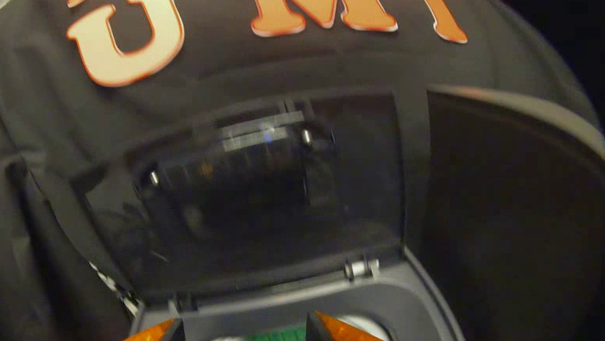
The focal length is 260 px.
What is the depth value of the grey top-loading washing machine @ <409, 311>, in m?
approx. 0.263 m
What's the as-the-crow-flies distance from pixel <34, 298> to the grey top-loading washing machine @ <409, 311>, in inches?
approx. 31.5 in
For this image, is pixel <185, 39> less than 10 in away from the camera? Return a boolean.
false
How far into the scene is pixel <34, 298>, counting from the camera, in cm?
approx. 28.1 cm
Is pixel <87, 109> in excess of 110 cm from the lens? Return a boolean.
false
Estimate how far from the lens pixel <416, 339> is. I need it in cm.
approx. 23.3 cm
